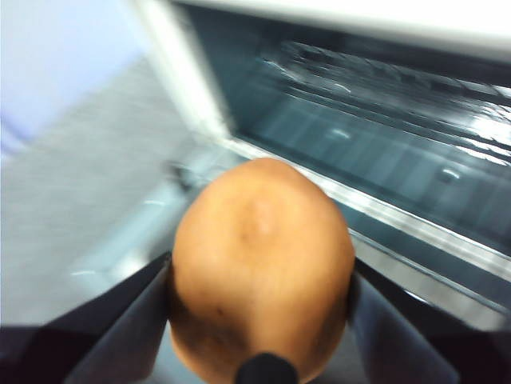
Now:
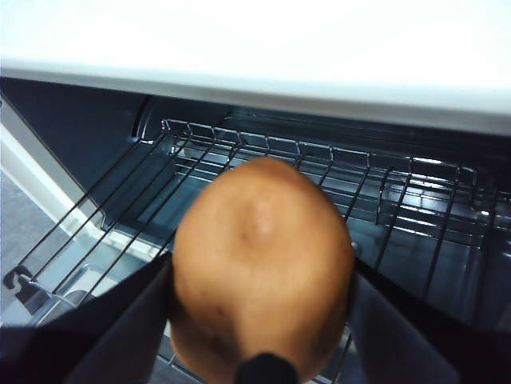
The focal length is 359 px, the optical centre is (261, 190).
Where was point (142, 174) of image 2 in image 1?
[259, 92]
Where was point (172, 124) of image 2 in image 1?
[288, 47]
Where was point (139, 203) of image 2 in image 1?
[254, 118]
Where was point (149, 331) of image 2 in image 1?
on the gripper
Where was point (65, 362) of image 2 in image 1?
on the gripper
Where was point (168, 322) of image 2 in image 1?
on the gripper
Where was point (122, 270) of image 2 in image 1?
hidden
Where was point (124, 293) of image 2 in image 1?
on the gripper
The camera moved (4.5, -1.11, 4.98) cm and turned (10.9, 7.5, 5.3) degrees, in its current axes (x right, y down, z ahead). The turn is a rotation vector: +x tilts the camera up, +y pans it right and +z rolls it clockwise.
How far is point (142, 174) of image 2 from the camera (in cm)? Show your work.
In image 1: (259, 92)
Lens distortion: small
With the camera's turn undone = (259, 92) rotated by (-10.9, -7.5, -5.3) degrees = (207, 165)
Disparity in x = 207 - 142 = 65 px
Pixels from centre = 207 - 261 = -54 px
Depth = (focal length × move right - pixels from centre × move ahead) / disparity = (359 × 4.5 - (-54) × 4.98) / 65 = (1615.5 - (-268.92)) / 65 = 1884.42 / 65 = 29.0 cm
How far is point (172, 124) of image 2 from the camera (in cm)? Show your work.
In image 1: (288, 47)
Lens distortion: small
With the camera's turn undone = (288, 47) rotated by (-10.9, -7.5, -5.3) degrees = (231, 122)
Disparity in x = 231 - 172 = 59 px
Pixels from centre = 231 - 261 = -30 px
Depth = (focal length × move right - pixels from centre × move ahead) / disparity = (359 × 4.5 - (-30) × 4.98) / 59 = (1615.5 - (-149.4)) / 59 = 1764.9 / 59 = 29.9 cm
